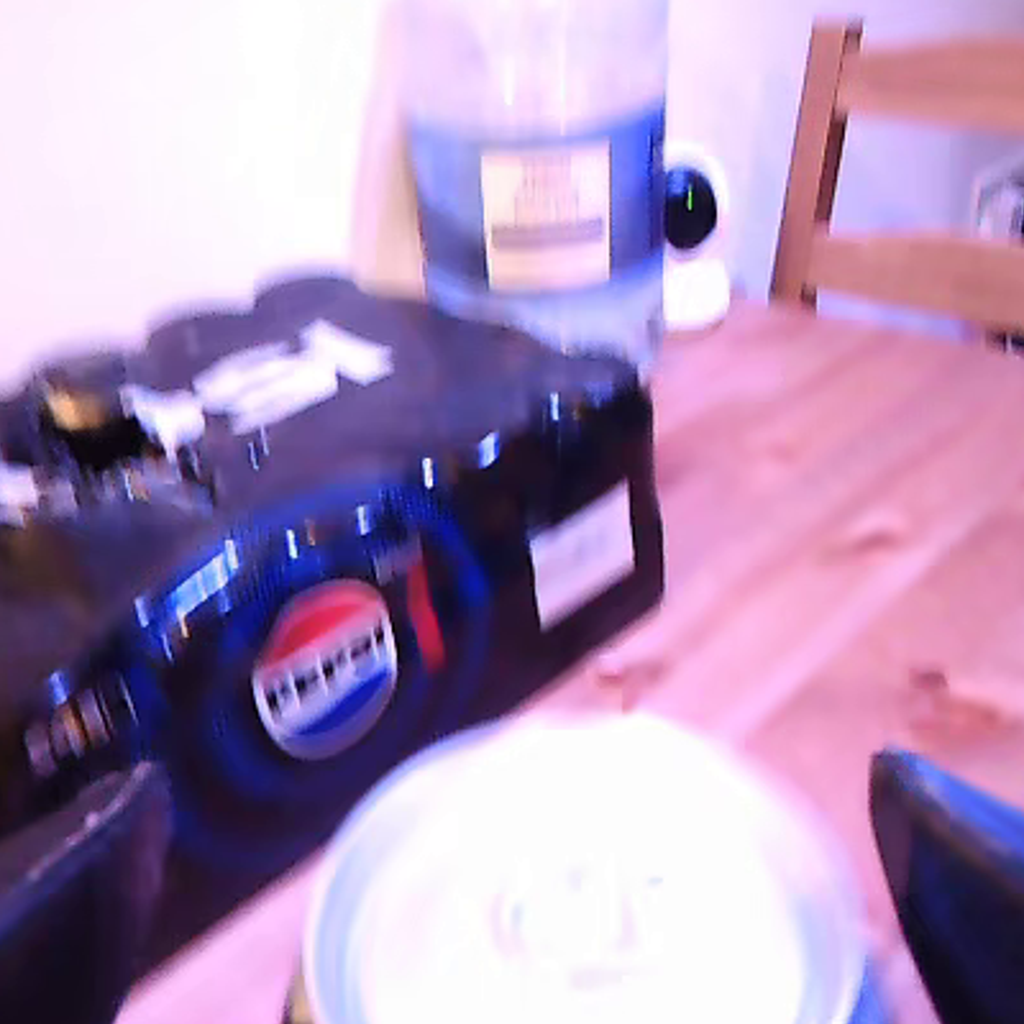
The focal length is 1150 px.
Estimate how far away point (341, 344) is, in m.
0.54
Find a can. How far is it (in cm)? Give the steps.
Position in the image: (579, 928)
Edge pixels: (308, 926), (858, 926)
Apparent size = 858 - 308 = 550 px
True size ≈ 5.3 cm
Depth = focal length * true size / apparent size = 1150 * 5.3 / 550 = 11.1 cm
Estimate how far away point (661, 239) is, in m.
0.71
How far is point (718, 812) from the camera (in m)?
0.12
